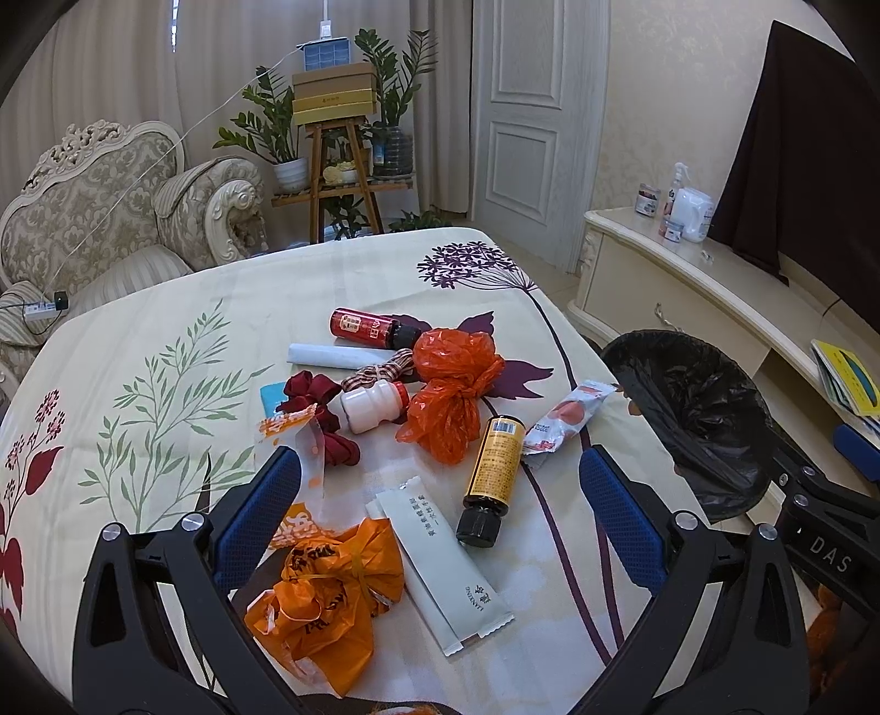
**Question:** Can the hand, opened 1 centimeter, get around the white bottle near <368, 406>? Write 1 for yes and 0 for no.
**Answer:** 0

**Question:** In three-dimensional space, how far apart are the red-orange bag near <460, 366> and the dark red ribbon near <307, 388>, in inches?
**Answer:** 3.6 inches

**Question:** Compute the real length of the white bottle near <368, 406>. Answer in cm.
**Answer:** 3.9 centimeters

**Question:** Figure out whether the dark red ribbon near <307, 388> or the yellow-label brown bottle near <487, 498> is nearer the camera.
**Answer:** the yellow-label brown bottle

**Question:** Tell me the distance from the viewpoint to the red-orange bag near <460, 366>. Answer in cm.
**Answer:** 19.3 centimeters

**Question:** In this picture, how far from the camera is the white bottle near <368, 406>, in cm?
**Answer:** 19.3 centimeters

